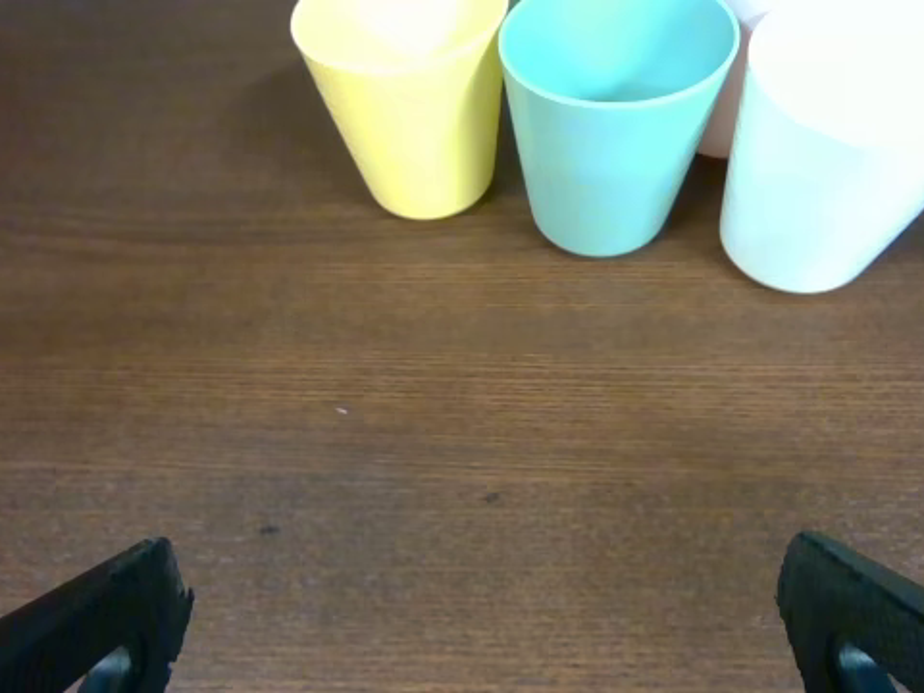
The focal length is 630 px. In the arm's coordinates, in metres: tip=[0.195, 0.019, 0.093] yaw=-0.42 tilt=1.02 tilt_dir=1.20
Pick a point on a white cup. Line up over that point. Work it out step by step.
White cup: at (886, 83)
Spot straight below the gripper: (513, 654)
Gap right in the picture ≈ 0.122 m
Gap up in the picture ≈ 0.153 m
Picture right, in the arm's axes = (cos(yaw), sin(yaw)) = (cos(-0.42), sin(-0.42)) = (0.913, -0.408)
Picture up, in the arm's axes = (-sin(yaw), cos(yaw)) = (0.408, 0.913)
Move = gap right * picture right + gap up * picture up = 0.122 * (0.913, -0.408) + 0.153 * (0.408, 0.913) = (0.174, 0.090) m
Goal = tip + move = (0.195, 0.019) + (0.174, 0.090) = (0.369, 0.109) m
Distance to move = sqrt(0.174^2 + 0.090^2) = 0.196 m
Lined up before the move (within 0.02 m)? 0.196 >= 0.02, so no
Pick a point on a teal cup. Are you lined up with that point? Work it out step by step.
Teal cup: at (616, 64)
Spot straight below the gripper: (513, 654)
Gap right in the picture ≈ 0.046 m
Gap up in the picture ≈ 0.204 m
Picture right, in the arm's axes = (cos(yaw), sin(yaw)) = (cos(-0.42), sin(-0.42)) = (0.913, -0.408)
Picture up, in the arm's axes = (-sin(yaw), cos(yaw)) = (0.408, 0.913)
Move = gap right * picture right + gap up * picture up = 0.046 * (0.913, -0.408) + 0.204 * (0.408, 0.913) = (0.125, 0.167) m
Goal = tip + move = (0.195, 0.019) + (0.125, 0.167) = (0.320, 0.186) m
Distance to move = sqrt(0.125^2 + 0.167^2) = 0.209 m
Lined up (within 0.02 m)? 0.209 >= 0.02, so no
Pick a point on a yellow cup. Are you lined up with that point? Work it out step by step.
Yellow cup: at (434, 85)
Spot straight below the gripper: (513, 654)
Gap right in the picture ≈ -0.022 m
Gap up in the picture ≈ 0.167 m
Picture right, in the arm's axes = (cos(yaw), sin(yaw)) = (cos(-0.42), sin(-0.42)) = (0.913, -0.408)
Picture up, in the arm's axes = (-sin(yaw), cos(yaw)) = (0.408, 0.913)
Move = gap right * picture right + gap up * picture up = -0.022 * (0.913, -0.408) + 0.167 * (0.408, 0.913) = (0.048, 0.161) m
Goal = tip + move = (0.195, 0.019) + (0.048, 0.161) = (0.243, 0.180) m
Distance to move = sqrt(0.048^2 + 0.161^2) = 0.168 m
Lined up (within 0.02 m)? 0.168 >= 0.02, so no
